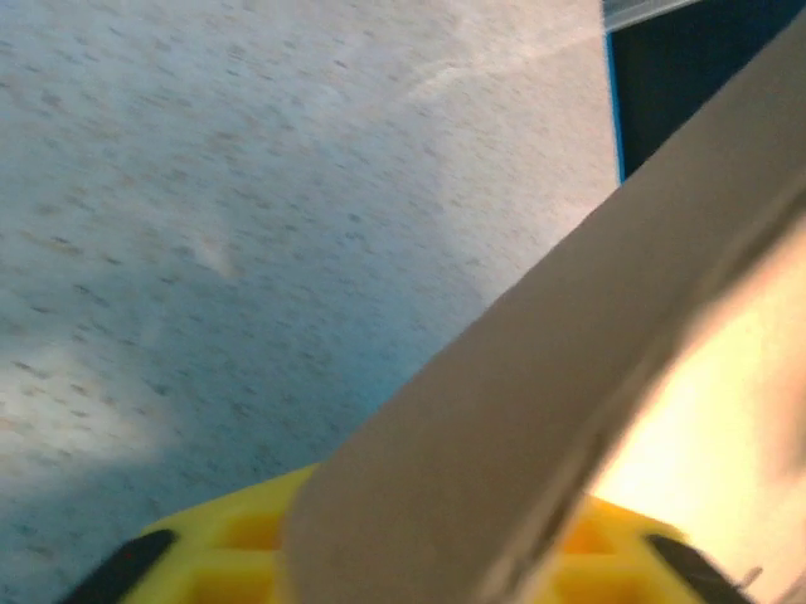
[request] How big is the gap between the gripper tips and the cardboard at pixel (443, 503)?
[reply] 35mm
